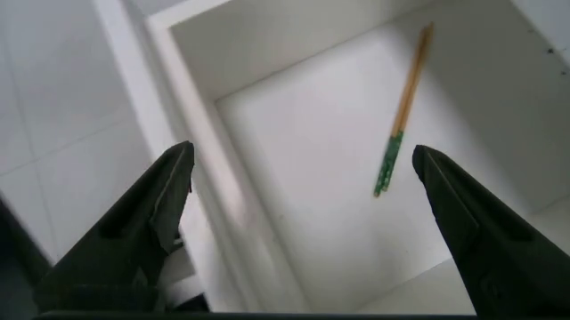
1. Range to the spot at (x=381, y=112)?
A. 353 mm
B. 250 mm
A
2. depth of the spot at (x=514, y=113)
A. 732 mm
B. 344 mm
B
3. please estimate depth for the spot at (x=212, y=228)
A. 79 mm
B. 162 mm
B
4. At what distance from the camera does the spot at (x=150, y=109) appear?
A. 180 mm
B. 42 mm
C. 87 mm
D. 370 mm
A
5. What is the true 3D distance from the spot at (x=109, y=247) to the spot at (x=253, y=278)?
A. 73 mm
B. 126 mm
B
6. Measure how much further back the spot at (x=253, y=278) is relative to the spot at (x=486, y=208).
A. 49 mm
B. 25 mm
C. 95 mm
C
